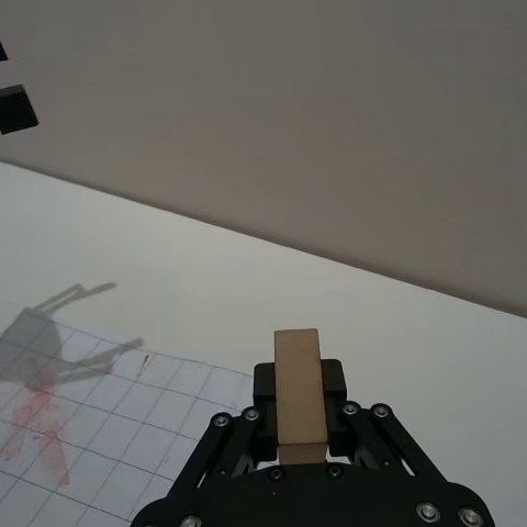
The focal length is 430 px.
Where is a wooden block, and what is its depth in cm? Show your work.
Pixel: (303, 439)
Edges: (277, 398), (323, 394)
Apparent size = √((323 - 277)² + (398 - 394)²) = 46 px
Real size ≈ 1.6 cm
Depth = focal length · real size / apparent size = 430 · 1.6 / 46 = 15.0 cm
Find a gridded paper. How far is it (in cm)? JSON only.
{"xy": [69, 427], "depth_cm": 29.2}
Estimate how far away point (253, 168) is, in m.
0.427
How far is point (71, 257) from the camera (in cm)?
41.5
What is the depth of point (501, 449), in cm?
28.3
